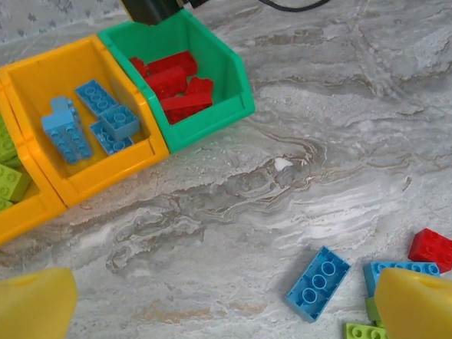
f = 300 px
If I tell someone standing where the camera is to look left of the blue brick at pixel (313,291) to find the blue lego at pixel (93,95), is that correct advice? yes
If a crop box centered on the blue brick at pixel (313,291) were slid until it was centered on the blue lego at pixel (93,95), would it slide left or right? left
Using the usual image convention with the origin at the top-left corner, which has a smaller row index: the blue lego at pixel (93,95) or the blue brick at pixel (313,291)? the blue lego
